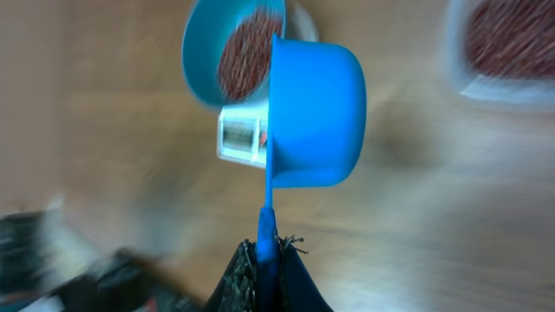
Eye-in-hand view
From where the picture was taken, pixel (225, 222) is about 46.4 centimeters away.
The image puts pixel (134, 221) at a depth of 62.4 centimeters.
Pixel (455, 255) appears at a camera distance of 28.1 centimeters.
Pixel (521, 183) sits 25.4 centimeters from the camera.
Pixel (75, 196) sits 80.8 centimeters from the camera.
